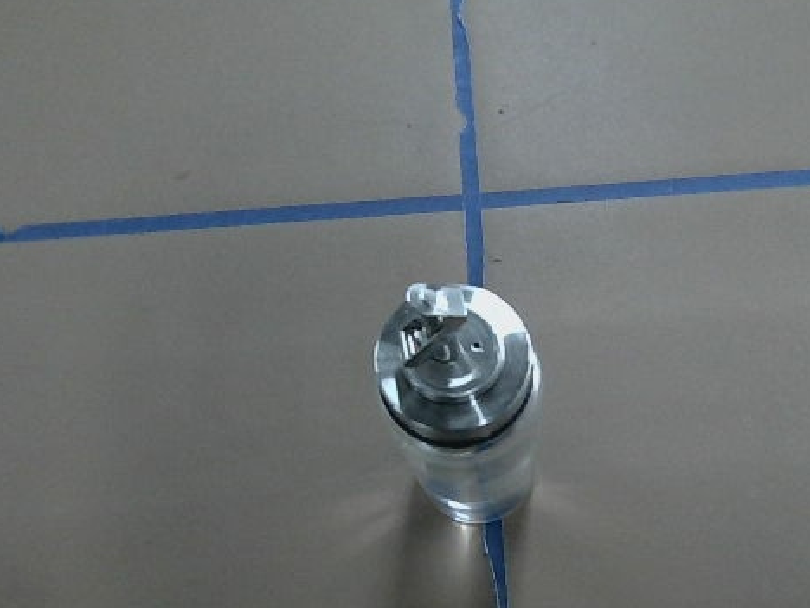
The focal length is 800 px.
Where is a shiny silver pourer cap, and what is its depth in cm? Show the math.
Position in the image: (450, 357)
Edge pixels: (374, 365), (532, 365)
Size in the image = 532 - 374 = 158 px
Actual size ≈ 5.1 cm
Depth = focal length * actual size / size in the image = 800 * 5.1 / 158 = 25.8 cm
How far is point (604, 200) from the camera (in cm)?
45.9
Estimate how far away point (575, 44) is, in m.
0.49
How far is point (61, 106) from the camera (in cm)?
47.7
